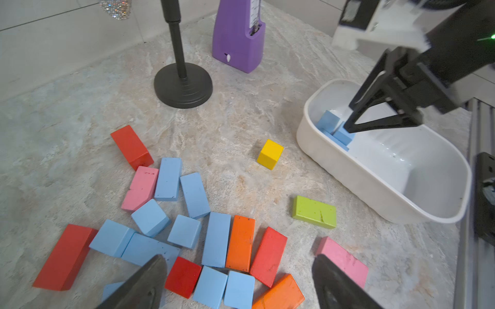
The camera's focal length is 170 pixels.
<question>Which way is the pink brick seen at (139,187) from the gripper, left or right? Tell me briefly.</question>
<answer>The answer is left.</answer>
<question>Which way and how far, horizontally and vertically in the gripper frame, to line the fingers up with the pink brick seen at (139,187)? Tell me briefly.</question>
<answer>You'd move 13.4 centimetres left and 4.4 centimetres down.</answer>
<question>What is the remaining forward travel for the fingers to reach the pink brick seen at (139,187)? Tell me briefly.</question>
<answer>12.9 centimetres forward.</answer>
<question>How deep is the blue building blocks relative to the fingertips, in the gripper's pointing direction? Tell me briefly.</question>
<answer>12.7 centimetres from the fingertips.</answer>
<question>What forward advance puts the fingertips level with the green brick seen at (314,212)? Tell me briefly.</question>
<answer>About 12.4 centimetres along the axis.</answer>
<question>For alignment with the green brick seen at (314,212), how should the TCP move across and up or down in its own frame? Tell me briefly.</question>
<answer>Move 10.3 centimetres right and 8.1 centimetres down.</answer>
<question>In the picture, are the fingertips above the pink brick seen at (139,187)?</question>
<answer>No.</answer>
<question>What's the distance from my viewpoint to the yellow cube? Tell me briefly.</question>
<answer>26.3 centimetres or so.</answer>
